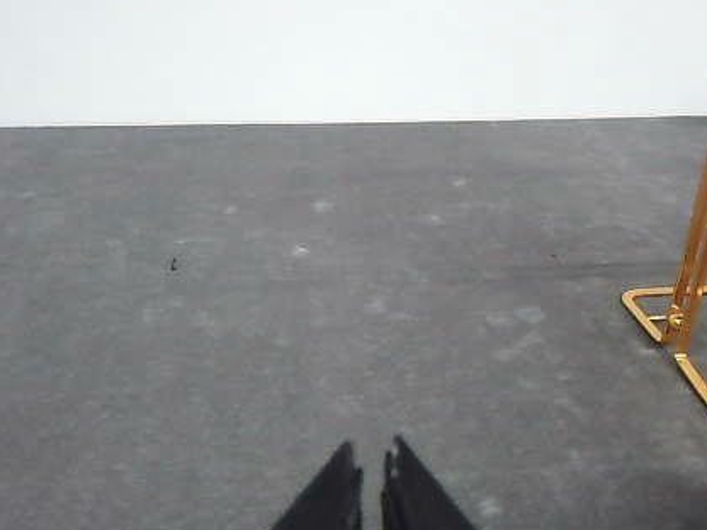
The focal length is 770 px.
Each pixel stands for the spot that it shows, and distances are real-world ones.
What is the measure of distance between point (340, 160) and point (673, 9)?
1.111 ft

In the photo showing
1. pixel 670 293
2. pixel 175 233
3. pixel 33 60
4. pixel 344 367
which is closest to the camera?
pixel 344 367

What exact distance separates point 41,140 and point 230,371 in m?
0.40

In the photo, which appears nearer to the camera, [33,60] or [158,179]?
[158,179]

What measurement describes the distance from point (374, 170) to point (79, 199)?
0.727 feet

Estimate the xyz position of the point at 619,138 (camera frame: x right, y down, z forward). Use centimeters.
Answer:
(23.9, -11.4, 69.1)

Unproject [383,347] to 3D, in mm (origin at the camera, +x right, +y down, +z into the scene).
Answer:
(15, 42, 390)

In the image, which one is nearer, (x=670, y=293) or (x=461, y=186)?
(x=670, y=293)

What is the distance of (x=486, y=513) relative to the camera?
0.953 ft

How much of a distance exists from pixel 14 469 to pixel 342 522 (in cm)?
25.8

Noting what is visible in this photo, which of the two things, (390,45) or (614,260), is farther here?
(390,45)

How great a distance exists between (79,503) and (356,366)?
139mm

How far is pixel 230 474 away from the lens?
30.8 cm

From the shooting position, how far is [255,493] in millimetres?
300

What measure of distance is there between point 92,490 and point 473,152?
451 millimetres

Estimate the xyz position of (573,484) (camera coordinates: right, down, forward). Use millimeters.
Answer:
(88, 88, 304)

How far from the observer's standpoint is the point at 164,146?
0.66 m

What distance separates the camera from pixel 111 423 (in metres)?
0.34

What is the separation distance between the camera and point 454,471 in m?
0.31

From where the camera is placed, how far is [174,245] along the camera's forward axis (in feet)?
1.62

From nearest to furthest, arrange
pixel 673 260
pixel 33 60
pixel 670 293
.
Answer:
pixel 670 293
pixel 673 260
pixel 33 60

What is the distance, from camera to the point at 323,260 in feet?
1.56

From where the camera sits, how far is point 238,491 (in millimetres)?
300
